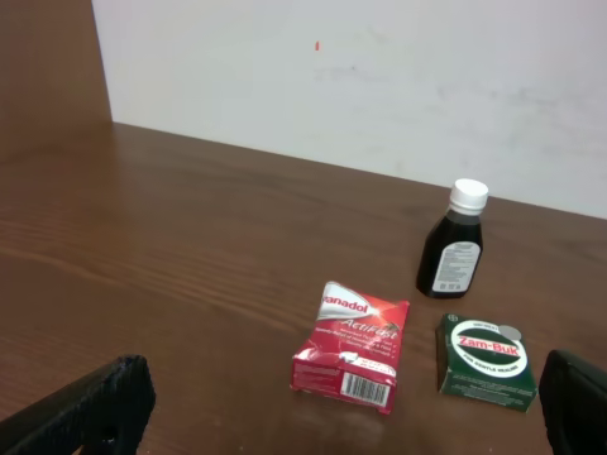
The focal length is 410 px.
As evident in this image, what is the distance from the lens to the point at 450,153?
0.566 metres

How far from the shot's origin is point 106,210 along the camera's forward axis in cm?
48.4

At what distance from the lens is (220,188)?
545 mm

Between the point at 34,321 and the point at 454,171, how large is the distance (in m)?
0.514

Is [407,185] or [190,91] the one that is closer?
[407,185]

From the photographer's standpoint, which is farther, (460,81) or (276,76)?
(276,76)

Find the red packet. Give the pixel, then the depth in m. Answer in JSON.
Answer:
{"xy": [349, 348], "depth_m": 0.272}

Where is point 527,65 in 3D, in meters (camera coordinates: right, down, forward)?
(0.277, -0.201, 0.482)

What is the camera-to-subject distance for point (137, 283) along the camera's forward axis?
37.6 centimetres

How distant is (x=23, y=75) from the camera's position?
0.577 metres

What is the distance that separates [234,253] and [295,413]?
0.191 metres

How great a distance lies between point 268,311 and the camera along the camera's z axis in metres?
0.355

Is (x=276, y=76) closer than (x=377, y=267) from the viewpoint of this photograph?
No

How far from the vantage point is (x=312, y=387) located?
0.917ft

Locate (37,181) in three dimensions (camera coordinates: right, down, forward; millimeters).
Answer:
(-329, -57, 535)

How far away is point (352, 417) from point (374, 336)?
0.055 meters

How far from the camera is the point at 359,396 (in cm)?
27.0

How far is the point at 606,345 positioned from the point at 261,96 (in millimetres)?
528
